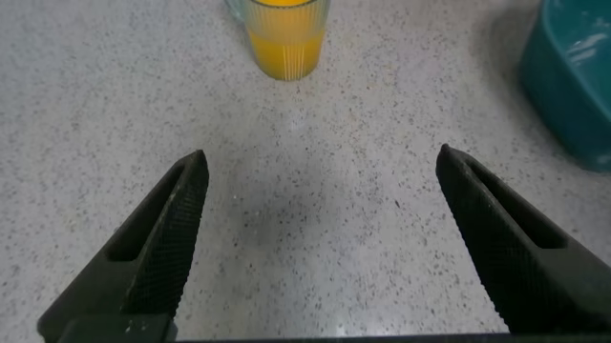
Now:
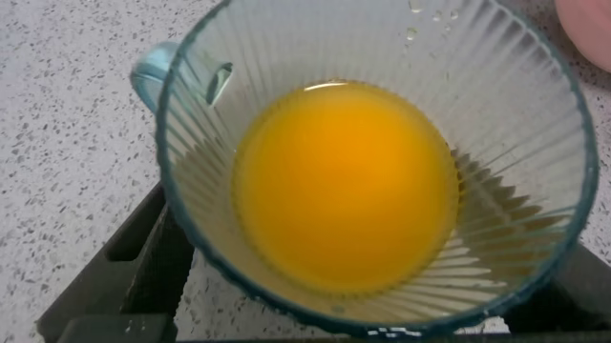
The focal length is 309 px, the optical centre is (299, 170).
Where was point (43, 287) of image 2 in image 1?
[158, 77]
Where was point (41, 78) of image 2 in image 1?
out of view
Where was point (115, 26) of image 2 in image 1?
out of view
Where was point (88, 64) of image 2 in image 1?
out of view
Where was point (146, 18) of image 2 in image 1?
out of view
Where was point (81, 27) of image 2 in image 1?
out of view
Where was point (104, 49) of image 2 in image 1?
out of view
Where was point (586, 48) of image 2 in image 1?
out of view
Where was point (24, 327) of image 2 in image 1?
[153, 90]
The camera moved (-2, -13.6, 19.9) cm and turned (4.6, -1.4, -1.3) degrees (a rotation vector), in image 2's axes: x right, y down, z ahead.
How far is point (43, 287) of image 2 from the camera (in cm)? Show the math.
Match in image 1: (158, 77)
Lens distortion: small
With the camera's turn undone = (158, 77) rotated by (-4.6, 1.4, 1.3) degrees = (172, 101)
Shift in y = 101 - 287 = -186 px
Pixels from centre = 101 - 170 = -69 px
Depth = (focal length * move down - pixels from centre * move ahead) / shift = (309 * (-13.6) - (-69) * 19.9) / (-186) = (-4202.4 - (-1373.1)) / (-186) = -2829.3 / (-186) = 15.2 cm
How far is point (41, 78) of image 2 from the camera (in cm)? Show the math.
Match in image 1: out of view, so can't triangulate
Depth by eye ≈ 19.9 cm
